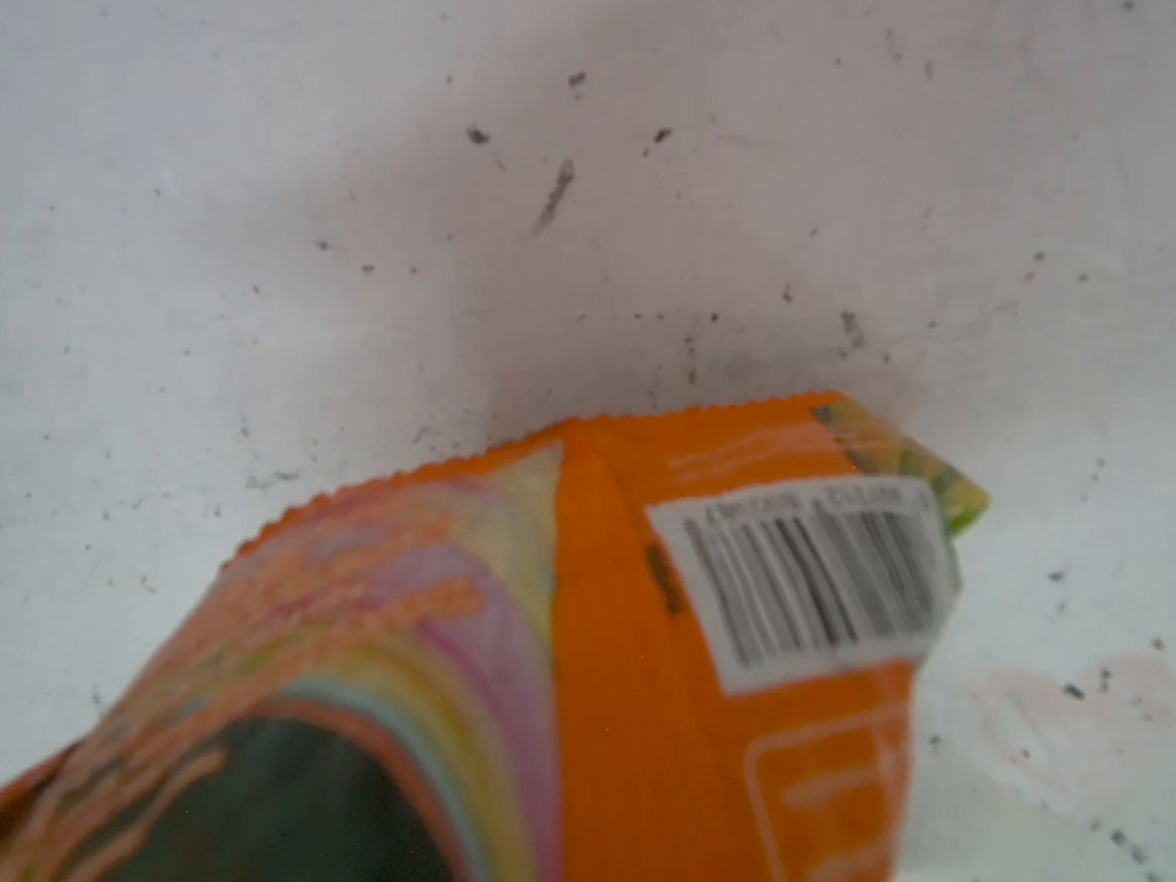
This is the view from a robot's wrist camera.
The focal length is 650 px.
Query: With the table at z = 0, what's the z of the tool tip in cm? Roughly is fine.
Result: 2 cm
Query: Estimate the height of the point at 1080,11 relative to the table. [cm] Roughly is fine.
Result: 0 cm
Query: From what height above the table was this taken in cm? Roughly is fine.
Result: 10 cm
